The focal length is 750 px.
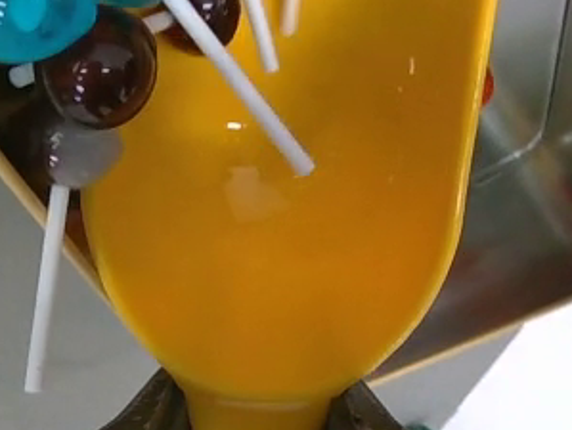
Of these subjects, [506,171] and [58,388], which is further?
[58,388]

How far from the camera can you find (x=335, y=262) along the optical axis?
119 mm

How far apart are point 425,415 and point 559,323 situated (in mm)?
128

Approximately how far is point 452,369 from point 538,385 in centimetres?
9.2

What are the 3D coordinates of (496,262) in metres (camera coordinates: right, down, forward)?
(0.060, 0.014, 0.212)

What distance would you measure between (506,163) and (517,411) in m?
0.441

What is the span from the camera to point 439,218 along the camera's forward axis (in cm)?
11.6

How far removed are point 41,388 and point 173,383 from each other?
15.6 centimetres

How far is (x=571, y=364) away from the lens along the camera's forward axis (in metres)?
0.569

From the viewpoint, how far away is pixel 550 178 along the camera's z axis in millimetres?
217

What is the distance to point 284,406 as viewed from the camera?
0.383ft

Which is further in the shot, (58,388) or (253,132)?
(58,388)

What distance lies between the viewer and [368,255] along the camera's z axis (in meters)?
0.118

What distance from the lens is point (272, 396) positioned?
116 mm

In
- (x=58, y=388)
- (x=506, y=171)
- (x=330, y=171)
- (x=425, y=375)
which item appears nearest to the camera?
(x=330, y=171)

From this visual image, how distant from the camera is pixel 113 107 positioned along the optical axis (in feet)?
0.359

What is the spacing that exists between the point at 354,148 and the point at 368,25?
0.064ft

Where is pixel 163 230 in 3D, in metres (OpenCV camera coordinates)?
(-0.019, 0.003, 0.118)

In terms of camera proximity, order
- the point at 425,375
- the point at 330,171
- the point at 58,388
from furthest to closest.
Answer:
the point at 425,375, the point at 58,388, the point at 330,171

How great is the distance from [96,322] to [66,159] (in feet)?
0.483

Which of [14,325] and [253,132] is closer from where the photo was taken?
[253,132]

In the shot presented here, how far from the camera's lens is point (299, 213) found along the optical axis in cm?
12.1

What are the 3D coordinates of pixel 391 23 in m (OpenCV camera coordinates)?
(0.017, -0.030, 0.120)
